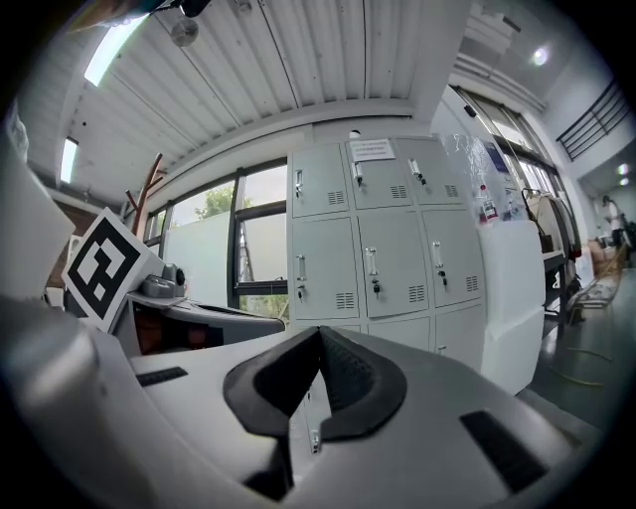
[request] Looking at this photo, is the spot at pixel [251, 296] farther from the camera than the spot at pixel [350, 211]?
a: Yes
b: No
[reply] a
[request] Looking at this photo, is the spot at pixel [301, 207] farther from the camera than the spot at pixel [268, 270]?
a: Yes
b: No
[reply] b
[request] Looking at this photo, is the spot at pixel [251, 238] farther from the camera than the spot at pixel [456, 287]?
a: Yes
b: No
[reply] a
[request] So how far away from us is the spot at pixel [272, 233] in this picture?
a: 3.27 m
b: 15.42 m
c: 7.10 m
d: 1.50 m
[reply] d
